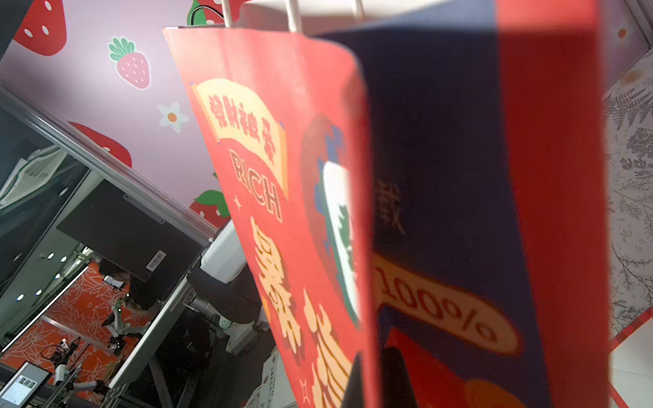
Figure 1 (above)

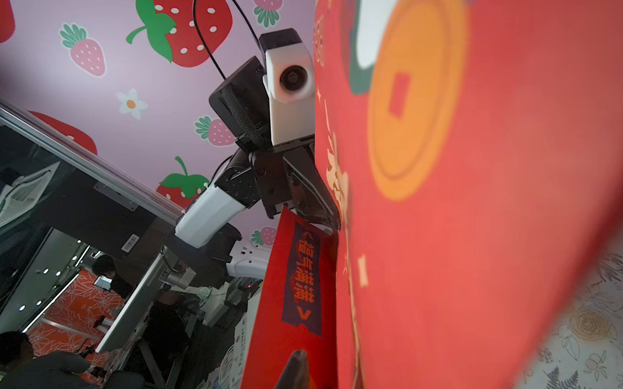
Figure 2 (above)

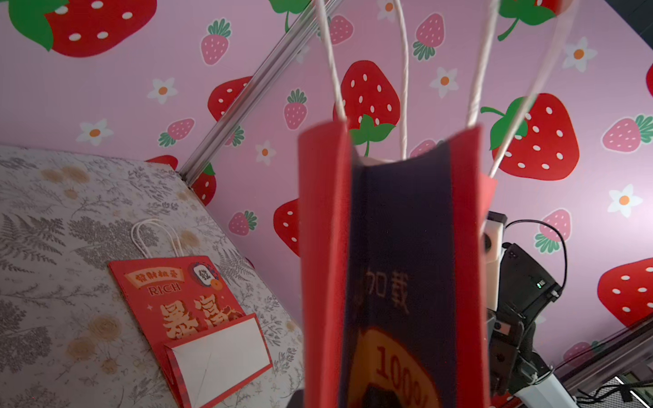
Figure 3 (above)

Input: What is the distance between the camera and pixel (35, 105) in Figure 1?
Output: ~794 mm
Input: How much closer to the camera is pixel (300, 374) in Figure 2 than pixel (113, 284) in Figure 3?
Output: 412 mm
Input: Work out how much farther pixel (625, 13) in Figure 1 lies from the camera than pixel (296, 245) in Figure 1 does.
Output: ~509 mm
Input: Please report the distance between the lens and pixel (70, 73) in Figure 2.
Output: ~677 mm
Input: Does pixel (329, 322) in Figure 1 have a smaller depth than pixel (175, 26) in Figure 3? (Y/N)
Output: Y
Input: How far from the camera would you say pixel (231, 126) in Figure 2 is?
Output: ~323 mm
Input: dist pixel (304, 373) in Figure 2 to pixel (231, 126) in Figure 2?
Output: ~280 mm
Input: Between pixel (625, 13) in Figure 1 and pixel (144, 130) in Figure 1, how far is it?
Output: ~1075 mm
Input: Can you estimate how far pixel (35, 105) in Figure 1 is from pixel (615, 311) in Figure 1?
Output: ~1109 mm
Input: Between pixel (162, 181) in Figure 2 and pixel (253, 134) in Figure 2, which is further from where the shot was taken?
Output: Pixel (162, 181) in Figure 2
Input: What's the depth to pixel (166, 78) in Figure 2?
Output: ~693 mm
